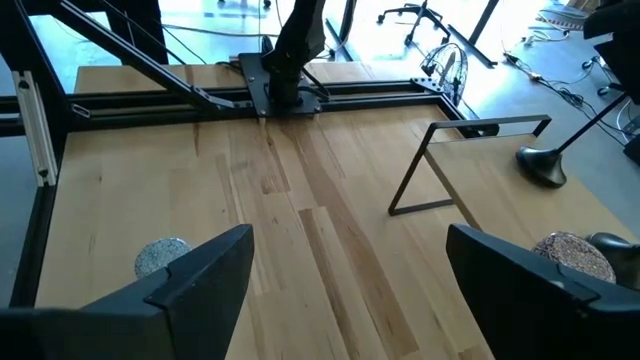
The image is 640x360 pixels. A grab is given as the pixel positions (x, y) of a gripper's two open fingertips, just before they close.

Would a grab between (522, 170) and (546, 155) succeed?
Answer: Yes

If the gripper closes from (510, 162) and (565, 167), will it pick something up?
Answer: Yes

